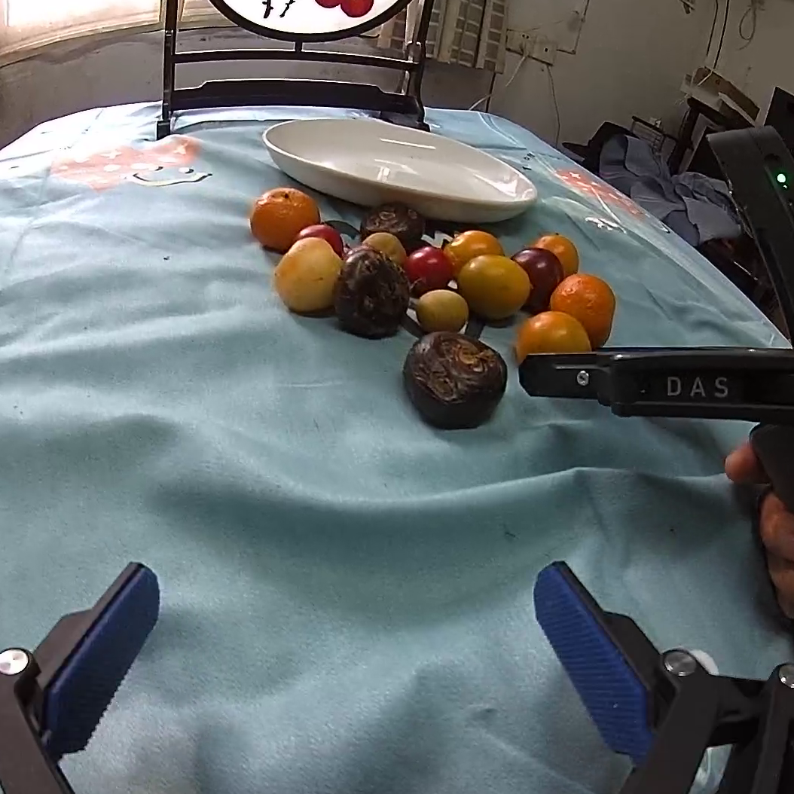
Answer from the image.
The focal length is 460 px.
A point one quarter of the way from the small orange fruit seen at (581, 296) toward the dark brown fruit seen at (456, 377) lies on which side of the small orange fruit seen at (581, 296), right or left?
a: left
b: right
a
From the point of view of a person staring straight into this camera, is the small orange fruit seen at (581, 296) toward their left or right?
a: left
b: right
a
